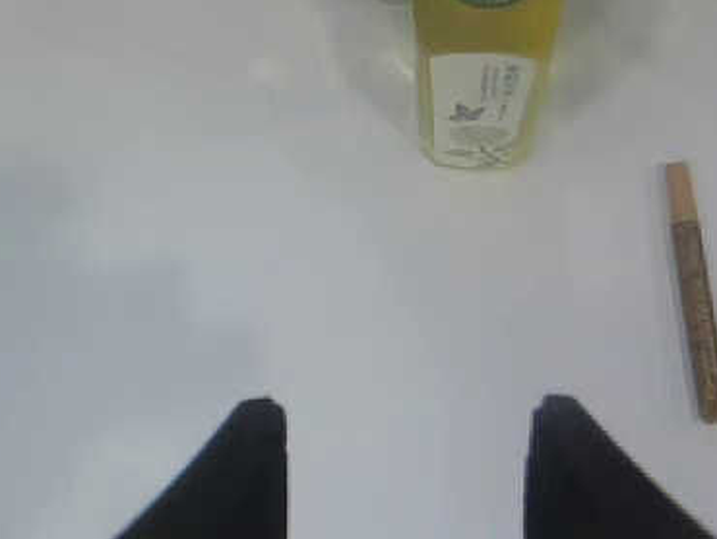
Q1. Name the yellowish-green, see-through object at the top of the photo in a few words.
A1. A bottle with a label

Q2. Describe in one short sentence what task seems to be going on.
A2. A gripper with open dark fingers is held over a white surface, perhaps to pick up one of the items there.

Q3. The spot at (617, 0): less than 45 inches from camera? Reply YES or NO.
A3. YES

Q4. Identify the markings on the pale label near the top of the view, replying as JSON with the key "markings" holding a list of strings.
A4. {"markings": ["dark butterfly-like shape", "leafy plant design", "small lines of text"]}

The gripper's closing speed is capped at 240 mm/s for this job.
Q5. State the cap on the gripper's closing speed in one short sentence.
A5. The gripper's closing speed is capped at 240 mm/s.

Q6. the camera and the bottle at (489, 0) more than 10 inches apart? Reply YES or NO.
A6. YES

